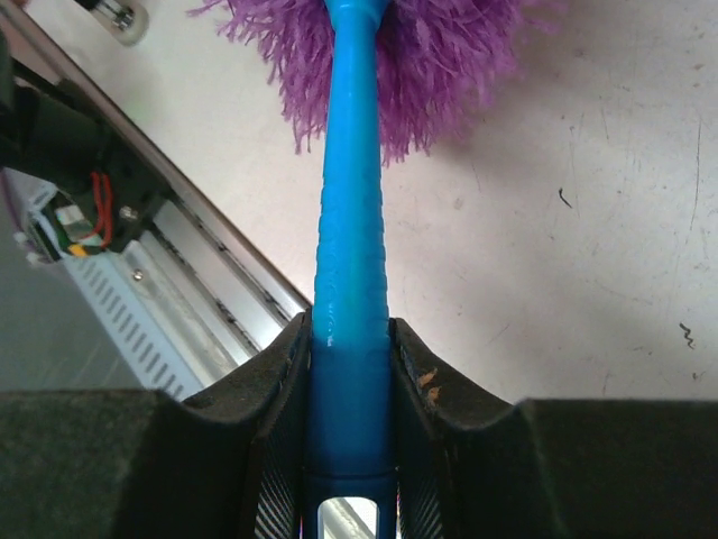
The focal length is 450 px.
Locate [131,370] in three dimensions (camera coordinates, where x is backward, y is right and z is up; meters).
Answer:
(-0.326, -0.167, -0.071)

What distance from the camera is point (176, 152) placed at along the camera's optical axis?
350 mm

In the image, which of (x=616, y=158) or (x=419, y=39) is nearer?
(x=419, y=39)

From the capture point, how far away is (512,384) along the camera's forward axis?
0.22 m

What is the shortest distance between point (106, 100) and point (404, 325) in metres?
0.40

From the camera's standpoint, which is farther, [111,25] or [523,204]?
[111,25]

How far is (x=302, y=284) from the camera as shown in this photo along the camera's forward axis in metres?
0.28

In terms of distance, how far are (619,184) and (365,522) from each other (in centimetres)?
21.8

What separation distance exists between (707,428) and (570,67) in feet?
0.83

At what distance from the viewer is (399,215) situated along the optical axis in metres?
0.26

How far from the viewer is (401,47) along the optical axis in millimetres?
172

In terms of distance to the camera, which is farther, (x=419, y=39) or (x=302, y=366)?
(x=419, y=39)

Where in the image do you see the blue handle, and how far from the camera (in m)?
(351,281), 0.118 m

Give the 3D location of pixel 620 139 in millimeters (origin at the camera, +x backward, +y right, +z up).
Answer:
(-221, 132, 67)

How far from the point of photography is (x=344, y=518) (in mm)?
242

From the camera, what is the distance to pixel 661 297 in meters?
0.20

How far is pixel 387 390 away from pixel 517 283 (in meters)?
0.14

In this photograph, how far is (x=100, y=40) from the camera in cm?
42.0
